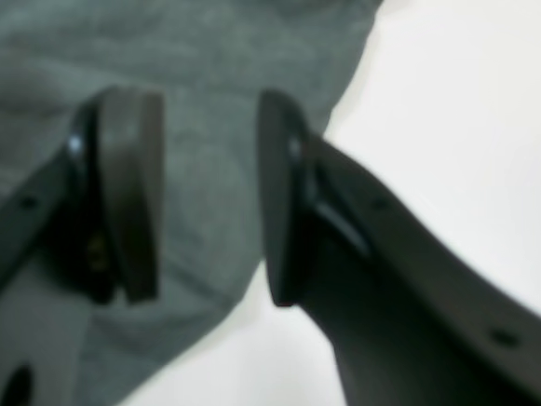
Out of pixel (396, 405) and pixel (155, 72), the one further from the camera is pixel (155, 72).
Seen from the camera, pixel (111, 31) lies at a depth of 17.7cm.
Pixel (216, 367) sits 18.9cm from the camera.
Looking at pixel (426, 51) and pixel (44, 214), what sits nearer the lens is pixel (44, 214).
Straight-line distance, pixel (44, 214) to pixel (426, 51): 18.0cm.
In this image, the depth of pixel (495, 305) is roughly 6.6cm.
